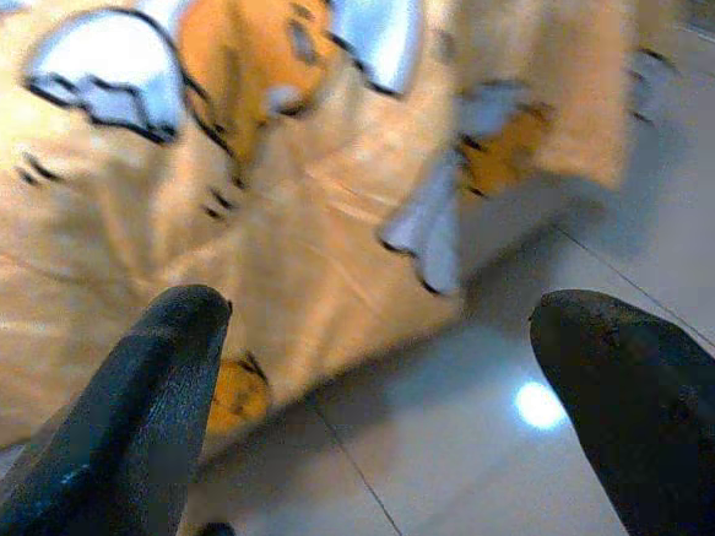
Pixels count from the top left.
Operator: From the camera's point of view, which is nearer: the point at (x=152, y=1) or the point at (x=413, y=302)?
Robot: the point at (x=152, y=1)
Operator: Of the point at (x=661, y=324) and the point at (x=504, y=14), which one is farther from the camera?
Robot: the point at (x=504, y=14)
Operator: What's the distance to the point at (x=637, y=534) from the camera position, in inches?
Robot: 3.0 in
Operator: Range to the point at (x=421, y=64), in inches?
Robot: 15.0 in
